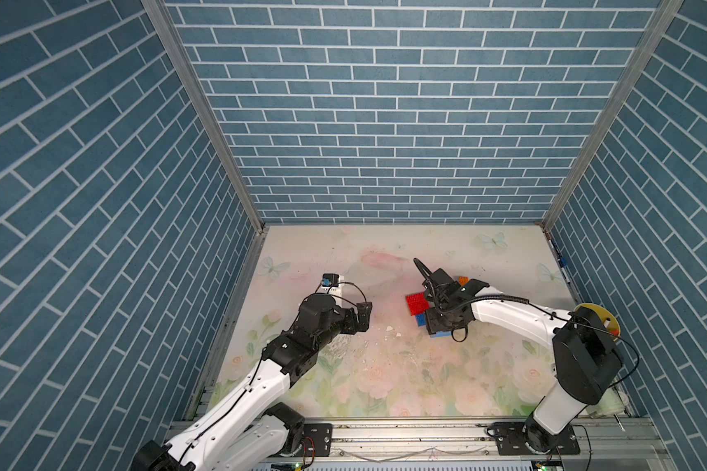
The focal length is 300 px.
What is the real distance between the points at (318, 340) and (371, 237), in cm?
63.4
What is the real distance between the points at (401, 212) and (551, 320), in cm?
80.9
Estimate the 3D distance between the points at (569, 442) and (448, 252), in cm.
65.8
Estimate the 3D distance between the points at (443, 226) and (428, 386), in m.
0.647
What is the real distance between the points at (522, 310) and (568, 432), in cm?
45.7
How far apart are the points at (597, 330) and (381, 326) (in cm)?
61.2
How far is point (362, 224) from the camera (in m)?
1.277
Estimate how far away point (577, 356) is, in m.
0.460
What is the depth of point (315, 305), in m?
0.594
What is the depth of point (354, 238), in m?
1.200
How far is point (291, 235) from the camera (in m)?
1.214
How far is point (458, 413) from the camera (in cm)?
79.9
